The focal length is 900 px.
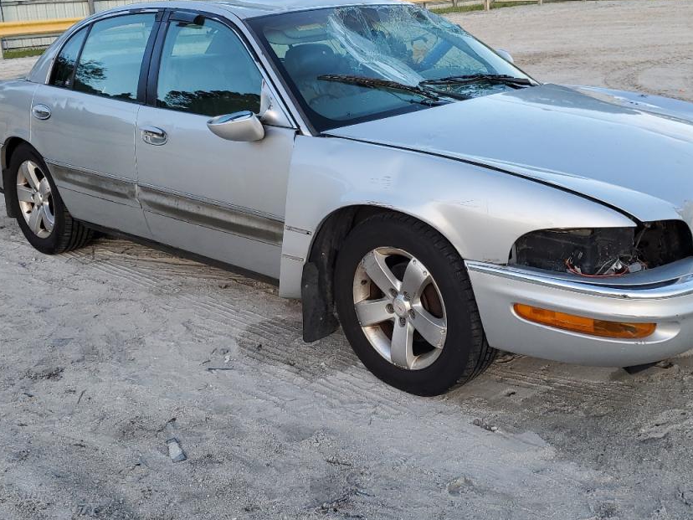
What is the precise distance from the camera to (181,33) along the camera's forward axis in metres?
4.56

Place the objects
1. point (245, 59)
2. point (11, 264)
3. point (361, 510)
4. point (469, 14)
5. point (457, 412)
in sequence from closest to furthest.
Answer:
point (361, 510) < point (457, 412) < point (245, 59) < point (11, 264) < point (469, 14)

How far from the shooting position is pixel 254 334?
4.39 m

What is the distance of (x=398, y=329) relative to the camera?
3610 millimetres

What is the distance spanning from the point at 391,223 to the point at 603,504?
127 cm

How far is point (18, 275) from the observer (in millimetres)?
5404

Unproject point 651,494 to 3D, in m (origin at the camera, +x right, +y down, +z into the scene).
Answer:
(1.01, 0.77, 2.94)

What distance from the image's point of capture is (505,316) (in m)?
3.22

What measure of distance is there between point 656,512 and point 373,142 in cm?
175

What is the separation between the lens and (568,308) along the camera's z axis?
3055mm

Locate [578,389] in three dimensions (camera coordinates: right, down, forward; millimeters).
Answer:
(955, 534, 3674)

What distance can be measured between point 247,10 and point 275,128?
812mm

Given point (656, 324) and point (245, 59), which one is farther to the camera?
point (245, 59)

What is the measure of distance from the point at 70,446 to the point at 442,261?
1.54 meters

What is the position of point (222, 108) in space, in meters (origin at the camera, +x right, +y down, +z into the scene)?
(-0.58, -0.71, 4.26)

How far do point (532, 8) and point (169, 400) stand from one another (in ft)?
90.0

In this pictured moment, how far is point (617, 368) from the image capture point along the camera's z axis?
152 inches

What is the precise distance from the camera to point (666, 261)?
3.22 meters

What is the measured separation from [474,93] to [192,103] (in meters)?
1.37

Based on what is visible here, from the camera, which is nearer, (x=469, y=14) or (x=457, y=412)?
(x=457, y=412)

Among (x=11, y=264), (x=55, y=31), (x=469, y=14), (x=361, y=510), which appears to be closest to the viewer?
(x=361, y=510)

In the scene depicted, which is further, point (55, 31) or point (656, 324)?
point (55, 31)

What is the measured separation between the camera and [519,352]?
3277 mm
